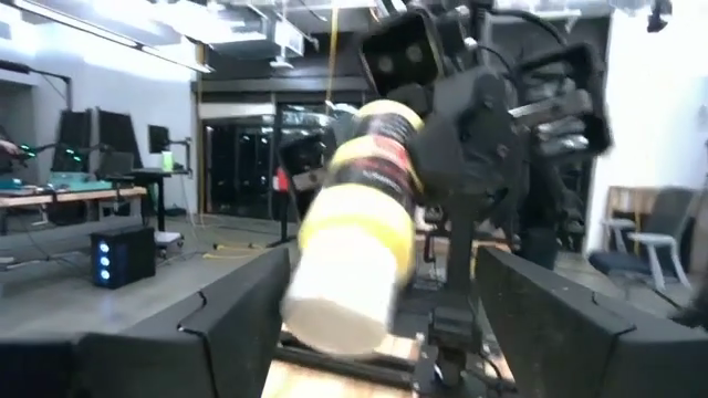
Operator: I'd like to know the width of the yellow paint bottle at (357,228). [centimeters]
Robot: I'd put it at 3.3 cm.
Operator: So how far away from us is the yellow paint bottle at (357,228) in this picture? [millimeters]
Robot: About 95 mm from the camera.
